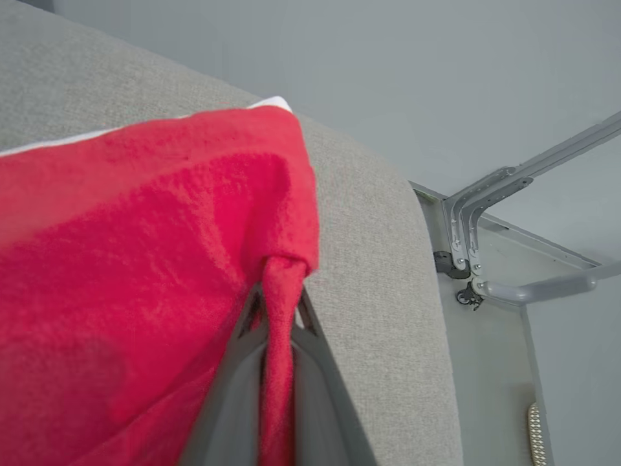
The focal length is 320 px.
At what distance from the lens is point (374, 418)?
191mm

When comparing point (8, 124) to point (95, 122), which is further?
point (95, 122)

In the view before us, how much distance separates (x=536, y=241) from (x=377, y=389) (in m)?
1.148

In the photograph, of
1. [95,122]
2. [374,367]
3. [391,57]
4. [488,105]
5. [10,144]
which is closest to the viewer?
[10,144]

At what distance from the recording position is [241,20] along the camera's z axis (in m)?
0.470

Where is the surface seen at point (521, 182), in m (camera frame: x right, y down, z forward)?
(0.496, -0.118, 0.823)

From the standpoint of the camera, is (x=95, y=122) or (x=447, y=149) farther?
(x=447, y=149)

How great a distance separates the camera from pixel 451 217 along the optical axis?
917mm

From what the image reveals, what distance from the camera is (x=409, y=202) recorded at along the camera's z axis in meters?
0.313

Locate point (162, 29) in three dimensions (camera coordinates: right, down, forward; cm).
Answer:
(-22.2, -30.4, 47.0)

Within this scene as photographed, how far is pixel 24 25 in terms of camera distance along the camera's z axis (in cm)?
17.5

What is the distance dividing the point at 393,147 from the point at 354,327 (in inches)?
22.77

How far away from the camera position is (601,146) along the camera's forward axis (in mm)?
734

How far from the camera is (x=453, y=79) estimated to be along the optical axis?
1.902 ft

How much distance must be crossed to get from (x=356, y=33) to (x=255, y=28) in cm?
15.0

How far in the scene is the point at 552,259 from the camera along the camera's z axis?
48.39 inches

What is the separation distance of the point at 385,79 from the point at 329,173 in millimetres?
388

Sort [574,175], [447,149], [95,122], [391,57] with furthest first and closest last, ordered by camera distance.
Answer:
[574,175] > [447,149] > [391,57] > [95,122]

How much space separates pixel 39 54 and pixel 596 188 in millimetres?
1104

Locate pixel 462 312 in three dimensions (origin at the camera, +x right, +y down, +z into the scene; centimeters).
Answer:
(39.7, 21.3, 87.6)

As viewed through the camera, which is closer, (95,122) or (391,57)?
(95,122)

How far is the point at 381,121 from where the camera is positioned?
2.141 ft

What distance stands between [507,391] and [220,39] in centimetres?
101.9
